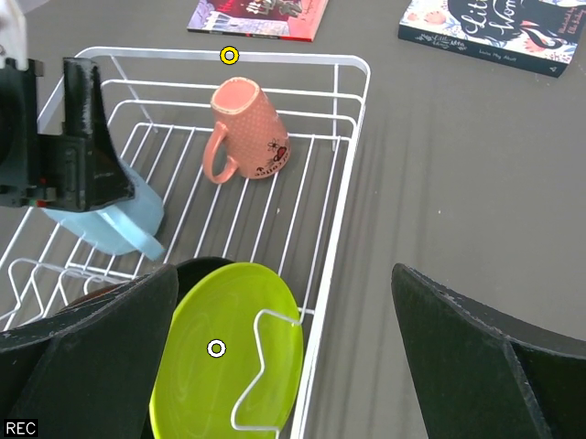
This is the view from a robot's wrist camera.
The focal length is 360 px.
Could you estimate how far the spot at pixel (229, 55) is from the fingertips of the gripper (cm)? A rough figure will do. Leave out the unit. 27
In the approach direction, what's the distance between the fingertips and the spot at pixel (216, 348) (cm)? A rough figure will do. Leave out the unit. 1
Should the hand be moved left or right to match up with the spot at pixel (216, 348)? left
